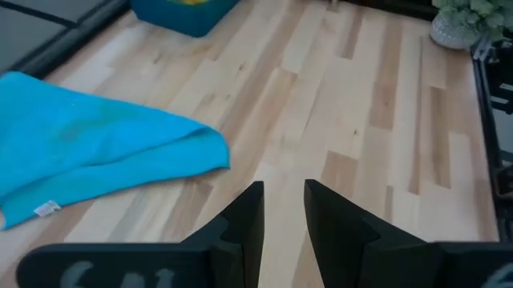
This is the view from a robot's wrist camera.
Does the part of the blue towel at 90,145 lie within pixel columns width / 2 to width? no
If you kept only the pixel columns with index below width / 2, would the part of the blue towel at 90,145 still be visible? yes
